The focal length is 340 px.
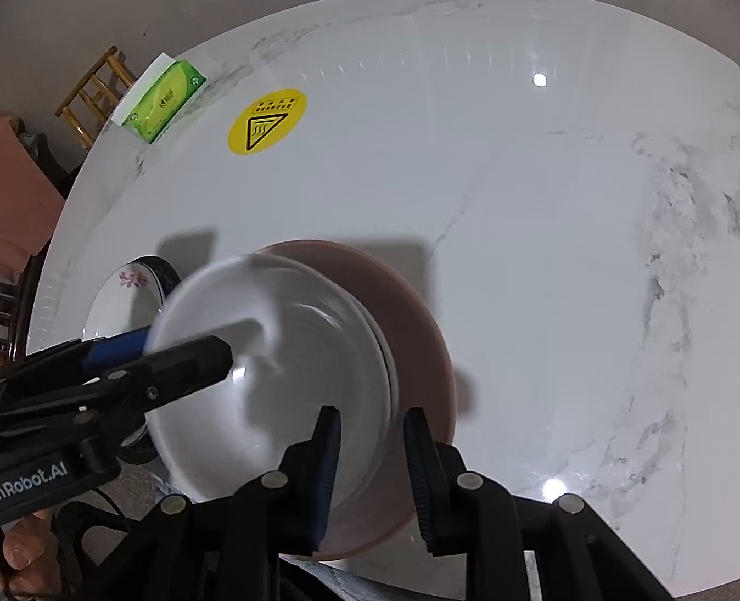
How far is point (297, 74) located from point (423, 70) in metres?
0.153

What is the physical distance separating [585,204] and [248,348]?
23.8 cm

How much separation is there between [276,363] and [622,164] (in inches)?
11.39

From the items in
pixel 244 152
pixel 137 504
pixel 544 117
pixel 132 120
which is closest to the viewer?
pixel 544 117

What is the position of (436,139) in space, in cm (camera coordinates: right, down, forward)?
(5.3, -13.1, 24.8)

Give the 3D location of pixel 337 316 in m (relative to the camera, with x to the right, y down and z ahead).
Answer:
(-0.014, 0.007, 0.143)

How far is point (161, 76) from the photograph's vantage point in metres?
0.349

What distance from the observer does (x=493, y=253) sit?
0.211 metres

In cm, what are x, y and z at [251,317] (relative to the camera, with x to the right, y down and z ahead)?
(-5.6, 0.8, 15.3)

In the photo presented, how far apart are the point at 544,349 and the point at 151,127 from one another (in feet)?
1.820

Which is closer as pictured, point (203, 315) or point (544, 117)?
point (203, 315)

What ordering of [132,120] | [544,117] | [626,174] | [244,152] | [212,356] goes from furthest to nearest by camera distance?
[132,120], [244,152], [544,117], [626,174], [212,356]

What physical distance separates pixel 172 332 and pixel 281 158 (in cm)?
21.7

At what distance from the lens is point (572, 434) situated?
167mm

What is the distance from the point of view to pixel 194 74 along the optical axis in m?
0.379

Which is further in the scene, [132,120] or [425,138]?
[132,120]

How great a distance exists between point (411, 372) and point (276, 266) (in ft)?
0.229

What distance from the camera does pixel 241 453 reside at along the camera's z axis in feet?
0.494

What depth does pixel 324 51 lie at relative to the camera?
1.085ft

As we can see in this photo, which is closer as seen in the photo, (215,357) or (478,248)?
(215,357)

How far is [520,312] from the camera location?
0.197 m

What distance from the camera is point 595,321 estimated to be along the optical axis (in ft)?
0.591

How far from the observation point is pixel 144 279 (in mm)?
264
